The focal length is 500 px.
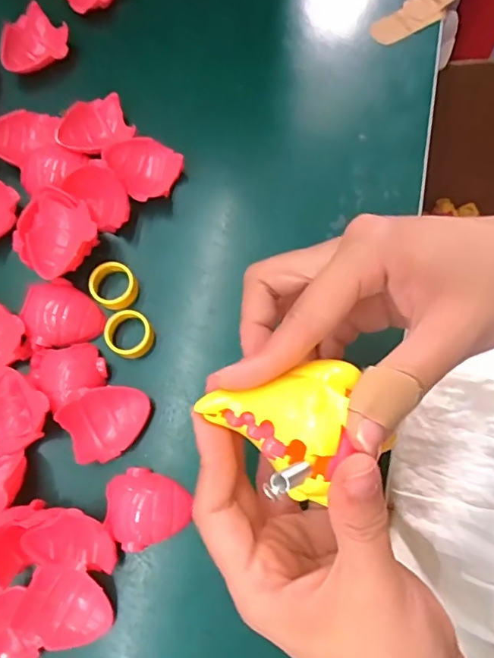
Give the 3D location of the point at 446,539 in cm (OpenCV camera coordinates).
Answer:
(12.8, 13.5, 31.6)

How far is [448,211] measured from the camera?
976 mm

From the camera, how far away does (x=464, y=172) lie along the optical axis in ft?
2.919

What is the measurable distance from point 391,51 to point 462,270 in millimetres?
214

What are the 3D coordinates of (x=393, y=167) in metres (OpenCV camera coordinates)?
(0.088, -0.097, 0.305)

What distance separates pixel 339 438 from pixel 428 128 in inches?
9.02

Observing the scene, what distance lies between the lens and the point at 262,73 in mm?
328

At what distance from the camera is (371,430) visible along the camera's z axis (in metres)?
0.164

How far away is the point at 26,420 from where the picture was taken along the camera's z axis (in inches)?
10.62

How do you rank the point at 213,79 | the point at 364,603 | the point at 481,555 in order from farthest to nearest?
the point at 213,79 → the point at 481,555 → the point at 364,603

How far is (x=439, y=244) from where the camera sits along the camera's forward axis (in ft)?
0.582

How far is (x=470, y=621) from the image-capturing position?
0.305 meters

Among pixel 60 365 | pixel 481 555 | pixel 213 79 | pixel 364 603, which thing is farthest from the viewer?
pixel 213 79

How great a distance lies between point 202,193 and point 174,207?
0.065ft

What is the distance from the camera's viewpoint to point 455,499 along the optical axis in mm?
329

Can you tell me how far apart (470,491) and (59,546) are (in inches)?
10.00

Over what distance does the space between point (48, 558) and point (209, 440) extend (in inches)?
5.01

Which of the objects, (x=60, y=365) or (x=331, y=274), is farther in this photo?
(x=60, y=365)

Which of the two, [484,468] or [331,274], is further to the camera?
[484,468]

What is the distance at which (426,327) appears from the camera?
6.79 inches

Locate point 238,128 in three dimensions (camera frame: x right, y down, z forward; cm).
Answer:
(-0.5, -12.8, 32.5)

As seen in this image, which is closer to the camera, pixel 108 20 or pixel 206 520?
pixel 206 520

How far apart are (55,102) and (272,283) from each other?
235 millimetres
